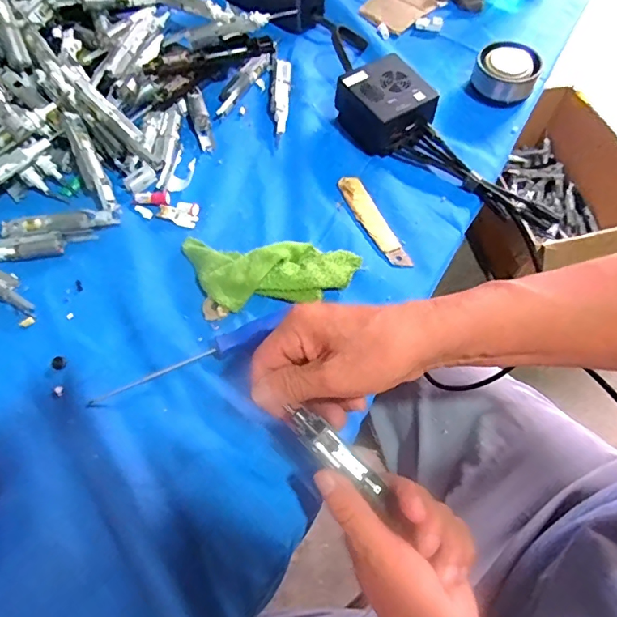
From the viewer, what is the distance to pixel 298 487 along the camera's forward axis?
0.34 metres

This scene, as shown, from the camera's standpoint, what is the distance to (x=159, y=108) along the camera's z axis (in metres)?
0.49

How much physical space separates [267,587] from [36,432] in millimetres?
201

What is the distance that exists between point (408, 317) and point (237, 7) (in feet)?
1.66

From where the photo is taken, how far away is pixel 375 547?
28.3cm

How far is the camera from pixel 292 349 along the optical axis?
0.30 meters

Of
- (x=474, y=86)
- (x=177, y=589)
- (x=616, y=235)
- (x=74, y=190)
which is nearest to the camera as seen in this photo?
(x=177, y=589)

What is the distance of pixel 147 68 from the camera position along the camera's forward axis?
1.565 ft

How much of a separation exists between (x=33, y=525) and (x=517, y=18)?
0.73 m

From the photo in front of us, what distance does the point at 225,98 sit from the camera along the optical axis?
509 mm

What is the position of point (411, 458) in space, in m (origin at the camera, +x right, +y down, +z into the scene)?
(0.107, 0.155, 0.489)

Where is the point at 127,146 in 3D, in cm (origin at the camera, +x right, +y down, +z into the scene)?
(-17.2, -15.5, 45.0)

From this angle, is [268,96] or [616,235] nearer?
[268,96]

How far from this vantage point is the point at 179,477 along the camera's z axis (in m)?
0.34

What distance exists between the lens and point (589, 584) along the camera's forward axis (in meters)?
0.29

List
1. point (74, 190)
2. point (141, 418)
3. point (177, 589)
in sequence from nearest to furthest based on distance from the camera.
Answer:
point (177, 589)
point (141, 418)
point (74, 190)

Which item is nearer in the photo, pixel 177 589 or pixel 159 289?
pixel 177 589

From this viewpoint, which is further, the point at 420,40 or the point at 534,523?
the point at 420,40

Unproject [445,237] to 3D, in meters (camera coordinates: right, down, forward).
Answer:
(0.127, -0.065, 0.436)

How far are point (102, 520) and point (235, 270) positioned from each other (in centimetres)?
20.9

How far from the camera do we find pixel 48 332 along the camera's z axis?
15.47 inches

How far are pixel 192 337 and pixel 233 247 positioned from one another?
0.312 feet

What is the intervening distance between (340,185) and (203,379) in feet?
0.74
